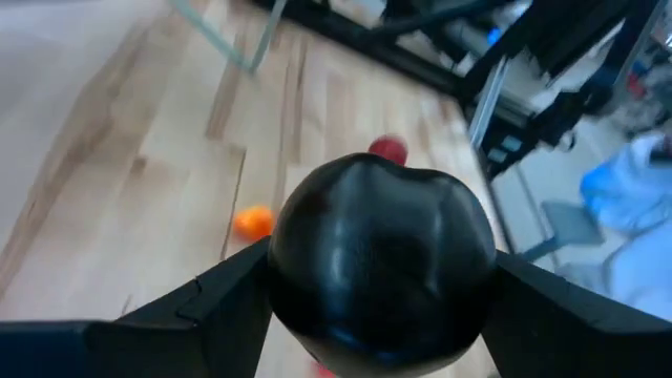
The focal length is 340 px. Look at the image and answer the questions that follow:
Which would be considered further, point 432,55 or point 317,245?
point 432,55

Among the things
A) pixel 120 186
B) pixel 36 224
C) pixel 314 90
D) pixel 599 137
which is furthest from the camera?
pixel 599 137

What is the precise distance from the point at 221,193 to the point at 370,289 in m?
0.26

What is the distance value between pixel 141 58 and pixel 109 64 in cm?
3.1

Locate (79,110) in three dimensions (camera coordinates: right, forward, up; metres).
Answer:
(-0.216, 0.279, 0.068)

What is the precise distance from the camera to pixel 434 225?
0.247 feet

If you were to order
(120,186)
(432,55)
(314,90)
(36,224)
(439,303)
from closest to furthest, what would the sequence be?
(439,303)
(36,224)
(120,186)
(314,90)
(432,55)

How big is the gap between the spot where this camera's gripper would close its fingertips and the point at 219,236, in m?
0.20

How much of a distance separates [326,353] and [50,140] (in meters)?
0.29

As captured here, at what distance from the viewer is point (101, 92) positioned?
0.30 m

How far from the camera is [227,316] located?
68 mm

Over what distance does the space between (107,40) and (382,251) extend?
0.39 metres

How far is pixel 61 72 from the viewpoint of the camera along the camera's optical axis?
28.9 cm

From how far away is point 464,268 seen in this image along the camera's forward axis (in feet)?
0.25

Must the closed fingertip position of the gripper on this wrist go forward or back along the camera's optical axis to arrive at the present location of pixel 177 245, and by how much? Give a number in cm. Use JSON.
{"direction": "forward", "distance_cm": 15.0}

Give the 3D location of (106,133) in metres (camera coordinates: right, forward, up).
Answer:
(-0.193, 0.280, 0.048)

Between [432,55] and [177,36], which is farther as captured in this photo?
[432,55]

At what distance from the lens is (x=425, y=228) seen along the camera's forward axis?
7.5cm

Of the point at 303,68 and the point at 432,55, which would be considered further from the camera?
the point at 432,55

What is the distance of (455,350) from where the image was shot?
75 mm

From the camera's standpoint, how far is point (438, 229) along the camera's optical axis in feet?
0.25

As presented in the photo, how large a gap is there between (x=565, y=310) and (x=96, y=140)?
325 mm

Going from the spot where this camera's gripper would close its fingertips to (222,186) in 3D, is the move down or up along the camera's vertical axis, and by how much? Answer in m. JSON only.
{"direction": "up", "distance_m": 0.024}

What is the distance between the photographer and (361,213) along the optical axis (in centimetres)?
7.6

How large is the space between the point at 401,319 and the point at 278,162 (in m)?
0.30

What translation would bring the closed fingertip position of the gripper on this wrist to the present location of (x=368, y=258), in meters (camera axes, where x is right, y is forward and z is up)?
(-0.004, -0.036, 0.005)

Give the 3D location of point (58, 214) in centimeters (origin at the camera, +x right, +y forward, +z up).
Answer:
(-19.4, 23.2, -1.6)
